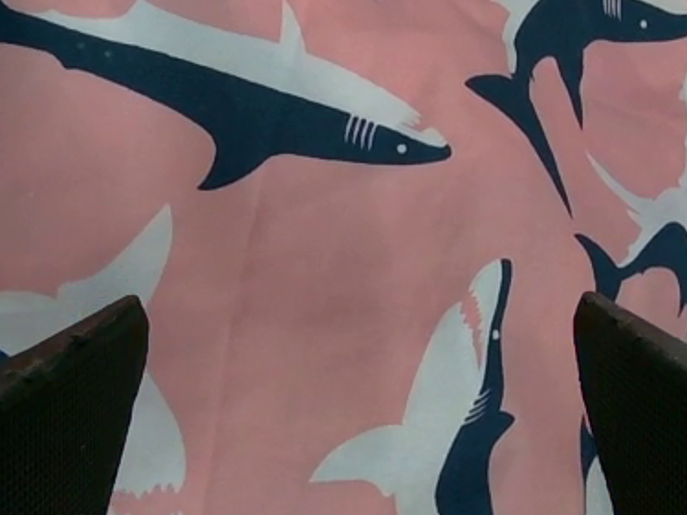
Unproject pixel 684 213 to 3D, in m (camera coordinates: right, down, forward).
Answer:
(0.145, -0.019, 0.298)

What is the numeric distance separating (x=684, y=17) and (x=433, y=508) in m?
0.257

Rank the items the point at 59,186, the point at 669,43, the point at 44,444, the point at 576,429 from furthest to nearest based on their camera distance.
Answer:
the point at 669,43 → the point at 576,429 → the point at 59,186 → the point at 44,444

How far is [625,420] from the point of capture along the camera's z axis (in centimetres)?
12.1

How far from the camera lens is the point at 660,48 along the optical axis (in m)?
0.318

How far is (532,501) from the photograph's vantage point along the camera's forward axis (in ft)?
0.762

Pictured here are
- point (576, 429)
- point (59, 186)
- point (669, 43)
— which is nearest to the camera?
point (59, 186)

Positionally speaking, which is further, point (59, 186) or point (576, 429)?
point (576, 429)

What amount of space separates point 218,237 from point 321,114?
0.046m

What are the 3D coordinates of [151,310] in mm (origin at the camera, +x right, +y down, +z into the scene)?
(-51, 14, 190)

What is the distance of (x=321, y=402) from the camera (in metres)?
0.203

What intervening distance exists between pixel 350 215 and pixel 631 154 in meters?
0.143

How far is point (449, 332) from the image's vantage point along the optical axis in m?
0.217

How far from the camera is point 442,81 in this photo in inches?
8.79

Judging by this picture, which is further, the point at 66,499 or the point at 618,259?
the point at 618,259

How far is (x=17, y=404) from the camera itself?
98 mm

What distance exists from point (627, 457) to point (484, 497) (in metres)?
0.108

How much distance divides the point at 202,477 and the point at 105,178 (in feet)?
0.267

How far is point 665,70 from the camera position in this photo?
321 millimetres

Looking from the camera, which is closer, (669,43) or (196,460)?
(196,460)

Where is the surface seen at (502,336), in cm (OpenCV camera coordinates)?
(5.0, 2.5, 22.5)

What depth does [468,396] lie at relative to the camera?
8.60 inches

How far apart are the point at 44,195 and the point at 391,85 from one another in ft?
0.337
